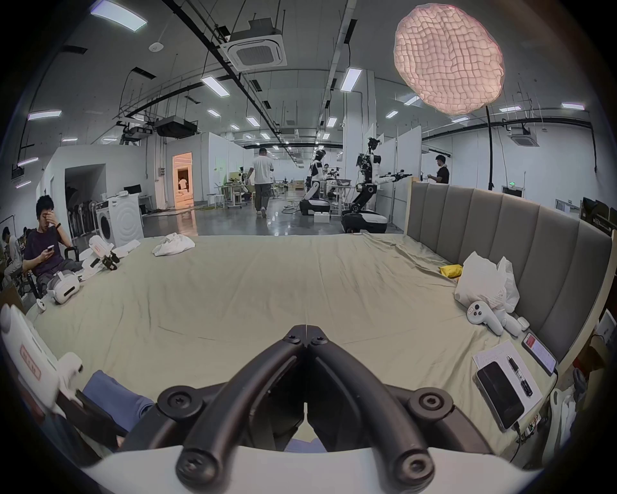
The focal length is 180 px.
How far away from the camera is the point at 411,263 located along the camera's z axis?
0.685 m

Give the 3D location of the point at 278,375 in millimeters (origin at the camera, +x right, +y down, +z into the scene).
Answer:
(-12, 52, 61)

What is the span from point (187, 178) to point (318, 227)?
6.269 metres

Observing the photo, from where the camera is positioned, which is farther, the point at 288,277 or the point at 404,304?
the point at 288,277

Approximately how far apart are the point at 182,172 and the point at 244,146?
2.774 m

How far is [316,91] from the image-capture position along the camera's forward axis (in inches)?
193.55

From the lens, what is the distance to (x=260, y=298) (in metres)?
0.478

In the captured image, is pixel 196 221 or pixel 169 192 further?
pixel 169 192

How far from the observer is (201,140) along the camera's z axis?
5.408m

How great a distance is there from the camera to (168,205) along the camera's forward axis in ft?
19.263

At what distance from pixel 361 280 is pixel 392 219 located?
10.518ft

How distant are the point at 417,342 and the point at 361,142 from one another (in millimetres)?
6141

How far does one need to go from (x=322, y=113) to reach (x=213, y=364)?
300.86 inches

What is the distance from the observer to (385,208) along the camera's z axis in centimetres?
363.5

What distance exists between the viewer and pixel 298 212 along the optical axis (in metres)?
4.553

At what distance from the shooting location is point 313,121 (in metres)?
6.265

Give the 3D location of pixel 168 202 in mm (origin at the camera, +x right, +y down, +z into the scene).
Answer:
(-5703, -1806, 5857)

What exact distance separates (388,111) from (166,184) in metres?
9.079

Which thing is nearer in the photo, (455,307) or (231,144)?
(455,307)

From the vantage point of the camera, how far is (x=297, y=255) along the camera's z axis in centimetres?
76.5

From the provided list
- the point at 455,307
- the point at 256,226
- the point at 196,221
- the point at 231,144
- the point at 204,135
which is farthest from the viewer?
the point at 231,144

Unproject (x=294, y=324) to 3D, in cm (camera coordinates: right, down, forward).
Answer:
(-3.3, 17.6, 39.3)

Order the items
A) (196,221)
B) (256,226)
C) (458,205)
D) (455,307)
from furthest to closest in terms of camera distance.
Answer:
(196,221) → (256,226) → (458,205) → (455,307)
